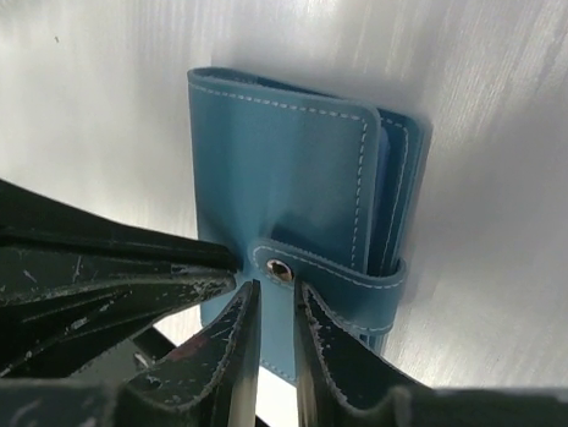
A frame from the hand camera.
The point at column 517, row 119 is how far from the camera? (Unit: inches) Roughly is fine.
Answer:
Close to 4 in.
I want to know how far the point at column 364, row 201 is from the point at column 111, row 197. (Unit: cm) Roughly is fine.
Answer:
It's about 16 cm.
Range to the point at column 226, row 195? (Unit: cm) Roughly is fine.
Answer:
Somewhere near 16 cm.
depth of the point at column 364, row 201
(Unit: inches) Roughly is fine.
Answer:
The depth is 5 in.
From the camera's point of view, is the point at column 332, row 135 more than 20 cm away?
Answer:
No
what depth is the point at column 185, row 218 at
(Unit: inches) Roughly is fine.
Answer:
8 in or so.
